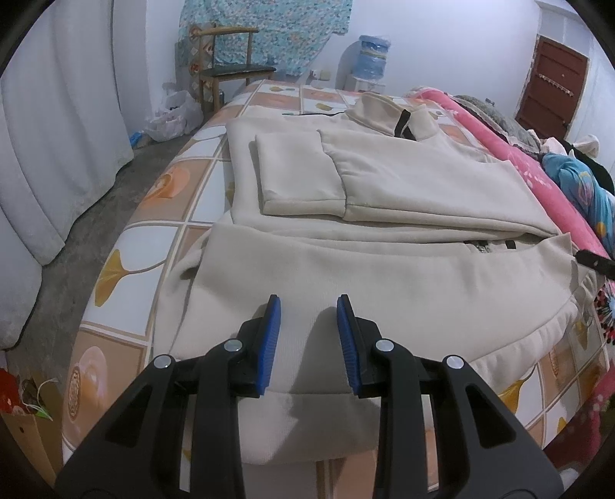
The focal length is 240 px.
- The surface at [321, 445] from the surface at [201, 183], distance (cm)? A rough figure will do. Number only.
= 22
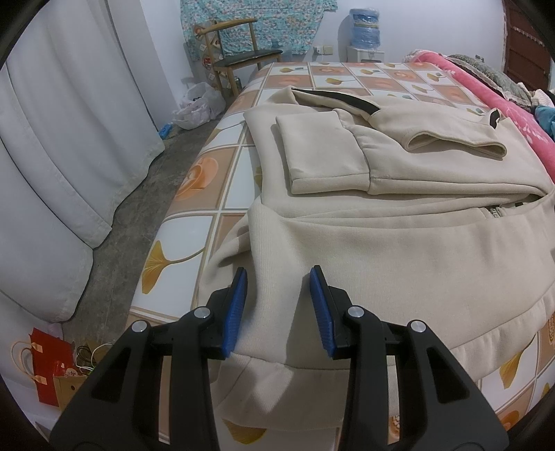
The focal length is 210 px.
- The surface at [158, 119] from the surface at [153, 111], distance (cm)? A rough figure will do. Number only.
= 9
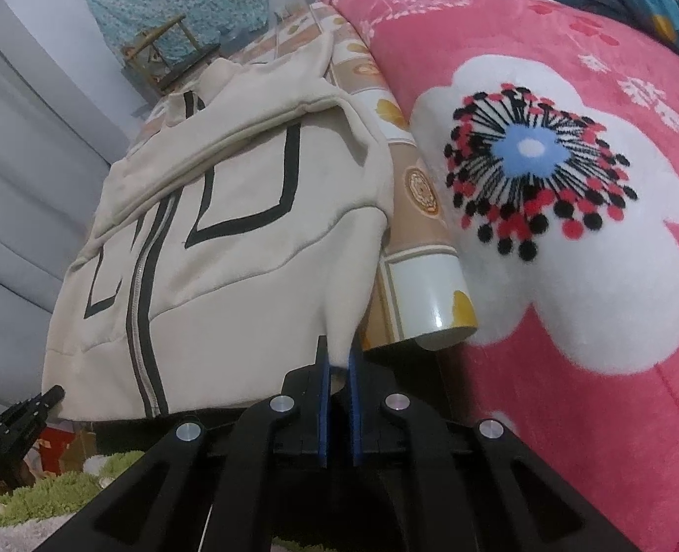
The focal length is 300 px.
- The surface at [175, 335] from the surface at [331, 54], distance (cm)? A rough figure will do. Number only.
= 39
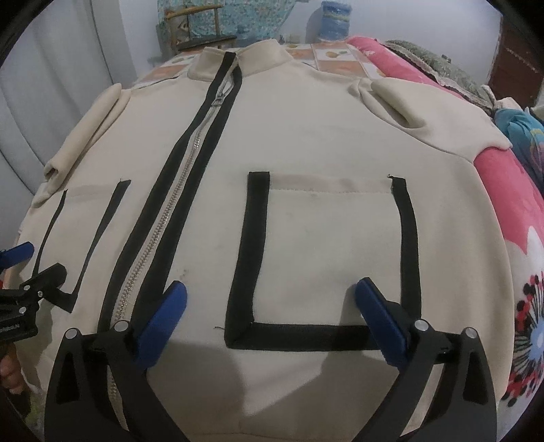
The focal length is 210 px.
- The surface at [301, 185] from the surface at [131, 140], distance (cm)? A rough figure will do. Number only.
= 20
